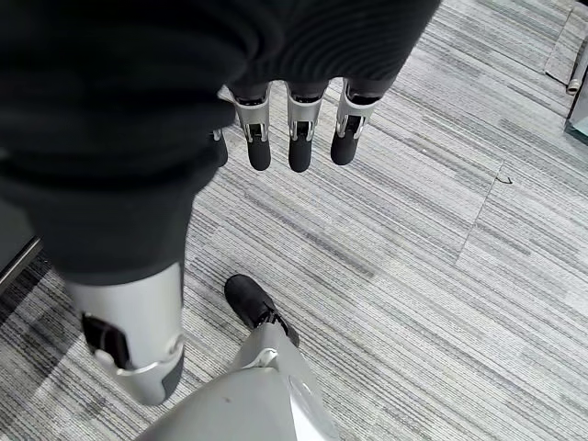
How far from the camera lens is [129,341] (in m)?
0.079

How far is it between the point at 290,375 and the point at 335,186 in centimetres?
44.0

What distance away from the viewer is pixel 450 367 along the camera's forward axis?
0.521m

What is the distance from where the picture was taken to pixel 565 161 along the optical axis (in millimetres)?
644

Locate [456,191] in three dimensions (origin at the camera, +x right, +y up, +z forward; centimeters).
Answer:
(38.1, 9.1, 62.2)

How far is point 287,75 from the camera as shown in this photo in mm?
81

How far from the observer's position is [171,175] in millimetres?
60

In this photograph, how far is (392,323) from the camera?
0.541 meters

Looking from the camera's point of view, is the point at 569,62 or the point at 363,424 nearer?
the point at 363,424

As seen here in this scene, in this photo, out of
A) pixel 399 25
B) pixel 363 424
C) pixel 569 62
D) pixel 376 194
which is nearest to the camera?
pixel 399 25

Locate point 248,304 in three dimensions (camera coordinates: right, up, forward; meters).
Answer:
(-0.055, -0.127, 0.515)

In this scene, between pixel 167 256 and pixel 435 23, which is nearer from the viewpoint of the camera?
pixel 167 256

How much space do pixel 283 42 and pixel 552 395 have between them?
2.440ft

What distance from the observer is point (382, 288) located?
0.559 meters

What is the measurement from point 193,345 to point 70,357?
0.213 metres

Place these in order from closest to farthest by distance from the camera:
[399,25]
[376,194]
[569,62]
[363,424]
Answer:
[399,25]
[363,424]
[376,194]
[569,62]

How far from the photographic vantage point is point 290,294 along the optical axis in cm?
55.3

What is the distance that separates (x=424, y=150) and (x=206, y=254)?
531mm

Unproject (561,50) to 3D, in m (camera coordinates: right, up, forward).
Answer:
(0.751, 0.487, 0.743)

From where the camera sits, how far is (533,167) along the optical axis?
0.640 metres

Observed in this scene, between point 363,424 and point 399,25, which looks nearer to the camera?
point 399,25

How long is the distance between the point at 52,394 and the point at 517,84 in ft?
3.897

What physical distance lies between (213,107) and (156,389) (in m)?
0.090
